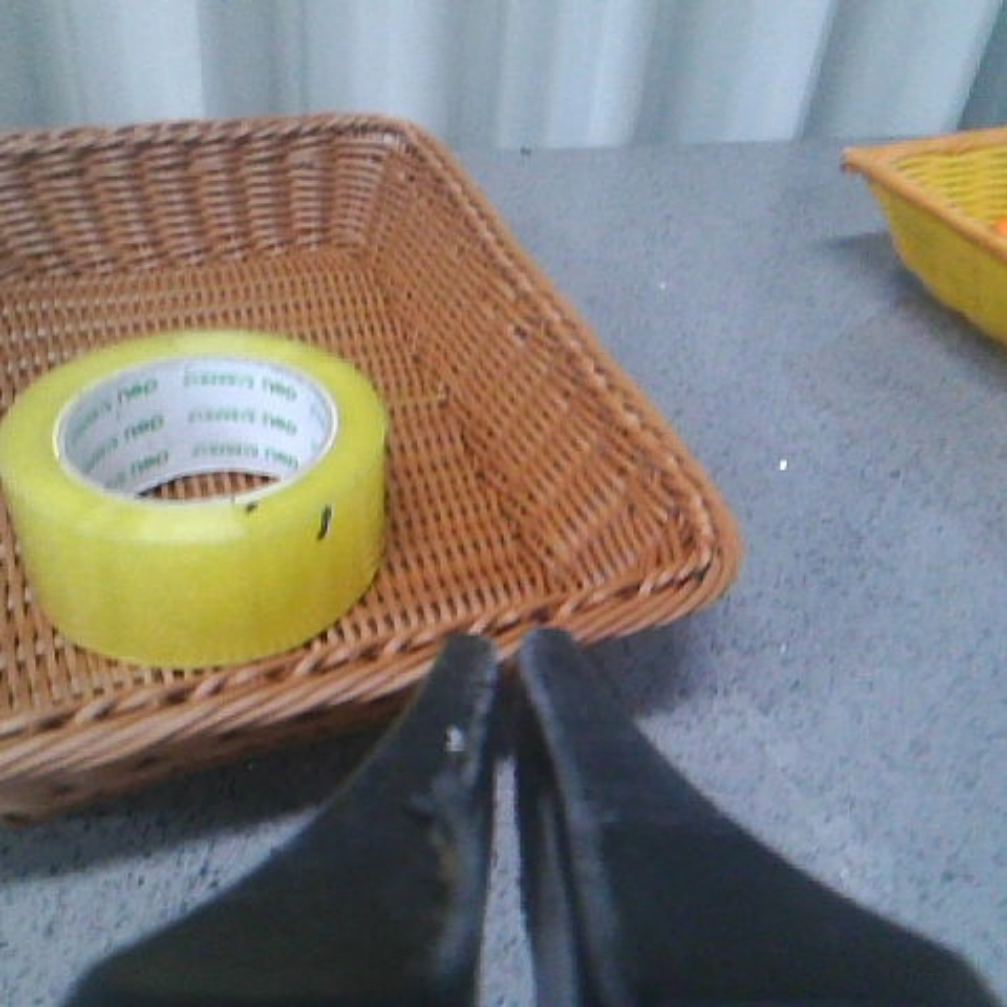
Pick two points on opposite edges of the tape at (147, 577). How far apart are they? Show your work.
Actual size ≈ 10.0 cm
Edge pixels: (7, 499), (382, 499)
Size in the image = 382 - 7 = 375 px
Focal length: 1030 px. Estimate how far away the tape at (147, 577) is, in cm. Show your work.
Distance from the camera = focal length × actual size / size in the image = 1030 × 10.0 / 375 = 27.5 cm
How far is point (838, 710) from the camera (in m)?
0.325
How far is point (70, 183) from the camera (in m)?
0.450
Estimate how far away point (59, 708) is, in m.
0.220
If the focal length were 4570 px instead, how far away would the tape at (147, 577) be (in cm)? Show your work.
Distance from the camera = focal length × actual size / size in the image = 4570 × 10.0 / 375 = 121.9 cm
